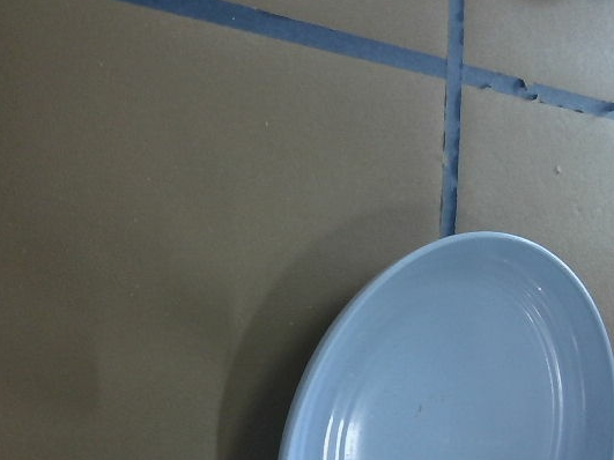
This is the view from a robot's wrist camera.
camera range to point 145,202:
7.7 in.
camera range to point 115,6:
7.5 in.
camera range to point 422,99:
10.0 in.
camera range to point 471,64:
10.6 in.
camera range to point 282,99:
8.7 in.
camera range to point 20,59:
7.0 in.
